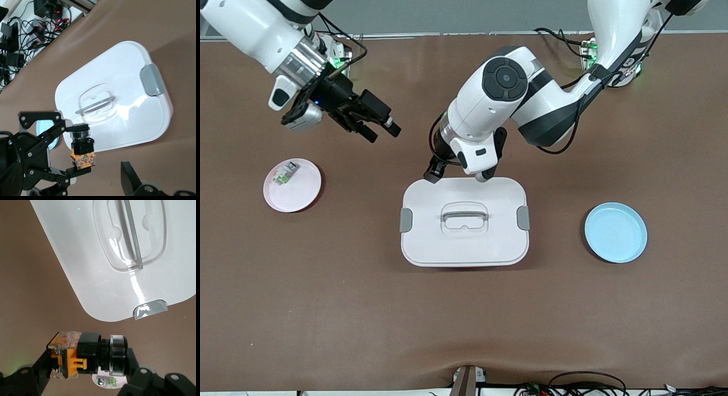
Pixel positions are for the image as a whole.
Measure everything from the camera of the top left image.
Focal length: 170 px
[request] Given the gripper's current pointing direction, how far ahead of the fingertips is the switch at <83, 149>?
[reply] It's 6.1 cm.
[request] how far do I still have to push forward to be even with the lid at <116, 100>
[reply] Looks like 24.5 cm.
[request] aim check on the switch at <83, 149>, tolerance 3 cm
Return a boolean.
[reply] True
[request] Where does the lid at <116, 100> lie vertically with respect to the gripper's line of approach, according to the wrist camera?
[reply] Roughly 4.2 cm up.
